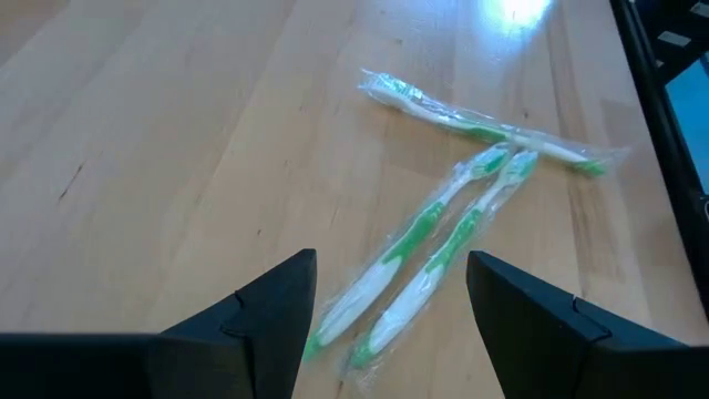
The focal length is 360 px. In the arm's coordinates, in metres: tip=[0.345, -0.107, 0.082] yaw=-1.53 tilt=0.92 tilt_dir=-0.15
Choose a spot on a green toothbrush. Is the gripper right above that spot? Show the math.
Green toothbrush: pixel (419, 289)
Going straight down, the gripper lands at: (338, 327)
Gap right in the picture ≈ 0.045 m
Gap up in the picture ≈ 0.021 m
Picture right, in the arm's axes = (cos(yaw), sin(yaw)) = (cos(-1.53), sin(-1.53)) = (0.041, -0.999)
Picture up, in the arm's axes = (-sin(yaw), cos(yaw)) = (0.999, 0.041)
Move = gap right × picture right + gap up × picture up = 0.045 × (0.041, -0.999) + 0.021 × (0.999, 0.041) = (0.023, -0.044) m
Target = tip + move = (0.345, -0.107) + (0.023, -0.044) = (0.368, -0.151) m
Distance to move = √(0.023² + (-0.044)²) = 0.050 m
Lined up (within 0.02 m)? 0.050 ≥ 0.02, so no
